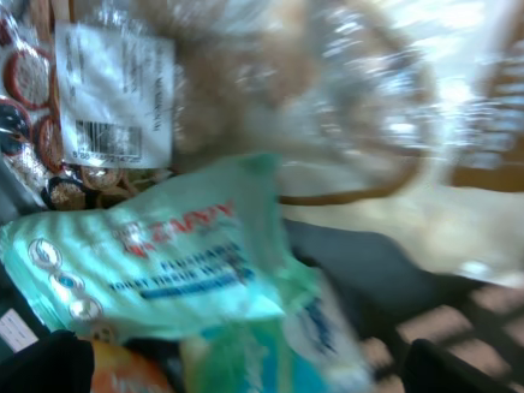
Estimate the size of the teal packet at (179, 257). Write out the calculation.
Actual size ≈ 11.4 cm
Edges: (28, 302), (282, 228)
Apparent size = √((282 - 28)² + (302 - 228)²) = 265 px
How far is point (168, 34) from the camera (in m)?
0.126
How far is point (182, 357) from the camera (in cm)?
18.0
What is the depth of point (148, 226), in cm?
14.2
